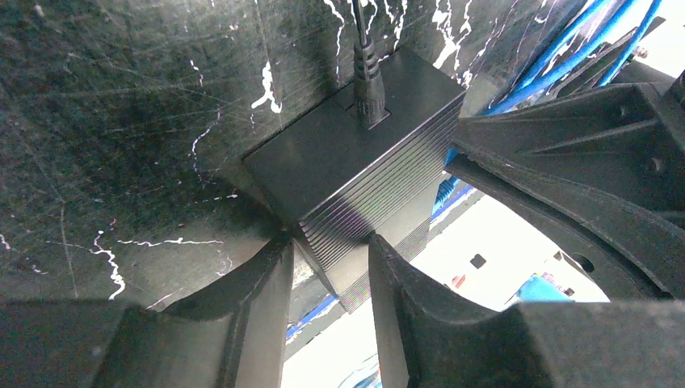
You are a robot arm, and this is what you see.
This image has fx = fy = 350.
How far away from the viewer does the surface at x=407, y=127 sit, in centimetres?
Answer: about 10.7 centimetres
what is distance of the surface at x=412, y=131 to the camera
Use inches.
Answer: about 4.2 inches
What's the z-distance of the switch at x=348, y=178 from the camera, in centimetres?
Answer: about 10.1 centimetres
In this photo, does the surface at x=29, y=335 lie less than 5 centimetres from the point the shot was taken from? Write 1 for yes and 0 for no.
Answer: 1
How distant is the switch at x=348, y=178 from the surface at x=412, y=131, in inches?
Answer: about 1.0 inches
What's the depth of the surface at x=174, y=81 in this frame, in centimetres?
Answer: about 7.4 centimetres
